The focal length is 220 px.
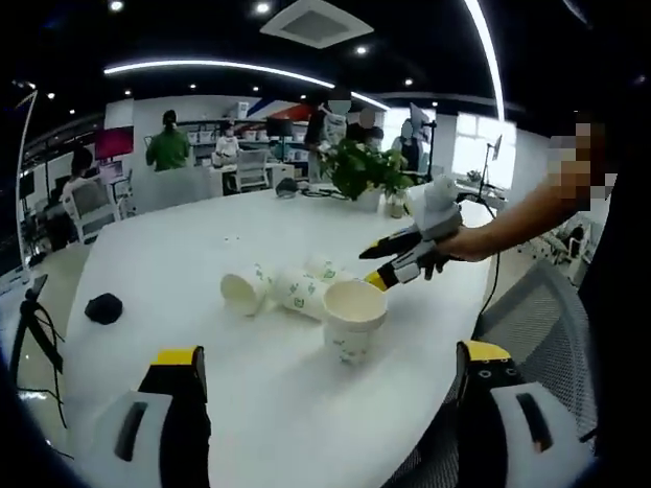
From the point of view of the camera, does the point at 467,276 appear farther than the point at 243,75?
No

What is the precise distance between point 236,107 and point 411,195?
19.242 ft

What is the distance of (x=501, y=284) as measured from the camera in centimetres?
180.0

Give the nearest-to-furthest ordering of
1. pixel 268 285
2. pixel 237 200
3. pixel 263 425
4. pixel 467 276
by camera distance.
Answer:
pixel 263 425 < pixel 268 285 < pixel 467 276 < pixel 237 200

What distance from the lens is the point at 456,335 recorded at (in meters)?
0.291

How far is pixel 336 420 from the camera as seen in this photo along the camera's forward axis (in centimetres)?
18.0

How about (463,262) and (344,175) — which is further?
(344,175)

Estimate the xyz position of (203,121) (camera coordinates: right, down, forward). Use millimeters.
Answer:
(-2866, -2840, 4005)

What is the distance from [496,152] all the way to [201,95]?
19.305 ft

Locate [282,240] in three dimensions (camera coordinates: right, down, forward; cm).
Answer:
(-11.7, -0.9, 59.9)

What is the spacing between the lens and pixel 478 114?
3821mm

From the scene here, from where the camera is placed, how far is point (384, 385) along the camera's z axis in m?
0.224

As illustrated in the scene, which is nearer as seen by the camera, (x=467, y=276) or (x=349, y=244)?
(x=467, y=276)

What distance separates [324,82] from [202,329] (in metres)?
5.032

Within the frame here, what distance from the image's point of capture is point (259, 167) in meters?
2.979

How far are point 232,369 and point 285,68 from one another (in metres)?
4.874

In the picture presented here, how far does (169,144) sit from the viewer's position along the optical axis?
1654 mm

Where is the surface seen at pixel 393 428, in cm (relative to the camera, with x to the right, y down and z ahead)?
(7.1, 19.8, 16.6)

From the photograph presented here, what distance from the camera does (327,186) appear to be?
143.5 centimetres

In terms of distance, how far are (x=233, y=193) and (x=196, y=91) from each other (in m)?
3.325

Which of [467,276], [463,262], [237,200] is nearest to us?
[467,276]

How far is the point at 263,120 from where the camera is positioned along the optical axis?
4.985 m
